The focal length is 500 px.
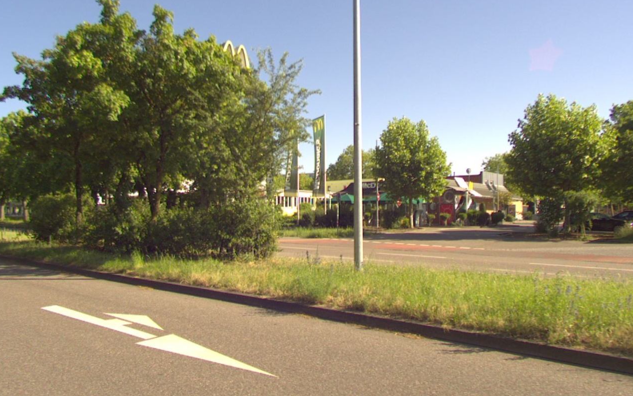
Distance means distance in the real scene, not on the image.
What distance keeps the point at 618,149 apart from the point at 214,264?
2657 centimetres

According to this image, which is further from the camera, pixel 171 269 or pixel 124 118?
pixel 124 118

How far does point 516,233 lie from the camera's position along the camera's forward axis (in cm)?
3140

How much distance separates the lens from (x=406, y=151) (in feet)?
113

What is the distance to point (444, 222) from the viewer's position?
4282cm

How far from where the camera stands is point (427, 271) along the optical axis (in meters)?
8.99

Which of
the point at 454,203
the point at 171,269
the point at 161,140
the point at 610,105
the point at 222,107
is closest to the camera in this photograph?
the point at 171,269

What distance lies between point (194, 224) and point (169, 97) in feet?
13.7

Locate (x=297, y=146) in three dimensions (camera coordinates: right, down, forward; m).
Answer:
(-0.44, -1.16, 11.65)

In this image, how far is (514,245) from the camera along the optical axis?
24.1 metres

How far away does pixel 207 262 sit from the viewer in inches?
415

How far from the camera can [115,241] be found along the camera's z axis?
1323 cm

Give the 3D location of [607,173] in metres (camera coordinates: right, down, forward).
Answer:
(17.01, -1.35, 29.84)

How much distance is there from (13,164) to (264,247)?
65965mm

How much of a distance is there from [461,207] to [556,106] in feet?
51.0

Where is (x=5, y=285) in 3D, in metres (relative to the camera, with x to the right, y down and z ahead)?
(-5.87, 1.60, 9.21)

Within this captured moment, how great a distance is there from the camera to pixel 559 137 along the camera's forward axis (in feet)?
93.3

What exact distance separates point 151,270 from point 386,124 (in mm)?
30076

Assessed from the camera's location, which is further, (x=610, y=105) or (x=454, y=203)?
(x=610, y=105)

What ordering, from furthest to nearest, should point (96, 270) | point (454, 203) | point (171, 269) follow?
point (454, 203)
point (96, 270)
point (171, 269)

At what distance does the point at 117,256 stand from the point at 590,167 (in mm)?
28103

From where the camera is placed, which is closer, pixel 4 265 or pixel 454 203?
pixel 4 265

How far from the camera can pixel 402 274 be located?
857cm
